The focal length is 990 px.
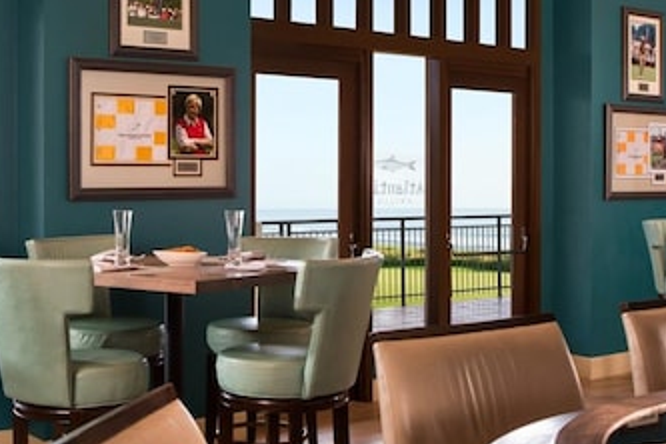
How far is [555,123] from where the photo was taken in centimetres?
702

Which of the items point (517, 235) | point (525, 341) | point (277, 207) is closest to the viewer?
point (525, 341)

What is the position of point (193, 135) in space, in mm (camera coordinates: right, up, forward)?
(-683, 425, 4805)

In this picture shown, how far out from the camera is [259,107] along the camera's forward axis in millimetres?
5477

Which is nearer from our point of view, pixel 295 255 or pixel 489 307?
pixel 295 255

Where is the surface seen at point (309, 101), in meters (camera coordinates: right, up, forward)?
(-0.14, 0.69, 5.70)

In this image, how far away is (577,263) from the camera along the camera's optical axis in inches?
273

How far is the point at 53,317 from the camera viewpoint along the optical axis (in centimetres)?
321

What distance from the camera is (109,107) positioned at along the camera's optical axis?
4511 millimetres

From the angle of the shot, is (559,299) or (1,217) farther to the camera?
(559,299)

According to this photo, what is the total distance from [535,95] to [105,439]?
6096mm

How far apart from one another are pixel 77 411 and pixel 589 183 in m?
4.50

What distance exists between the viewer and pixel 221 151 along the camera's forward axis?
490 centimetres

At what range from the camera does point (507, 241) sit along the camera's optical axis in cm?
692

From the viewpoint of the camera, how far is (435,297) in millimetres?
6426

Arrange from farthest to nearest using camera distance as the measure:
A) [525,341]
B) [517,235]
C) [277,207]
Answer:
[517,235], [277,207], [525,341]

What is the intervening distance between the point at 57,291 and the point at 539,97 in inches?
178

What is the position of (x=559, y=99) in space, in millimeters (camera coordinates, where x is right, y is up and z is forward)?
(1547, 850, 7006)

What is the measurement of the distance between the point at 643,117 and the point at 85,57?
14.1ft

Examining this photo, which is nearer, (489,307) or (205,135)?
(205,135)

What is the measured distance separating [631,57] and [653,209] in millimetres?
1103

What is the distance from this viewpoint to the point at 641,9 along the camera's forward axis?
708cm

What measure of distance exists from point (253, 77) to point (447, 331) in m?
3.47
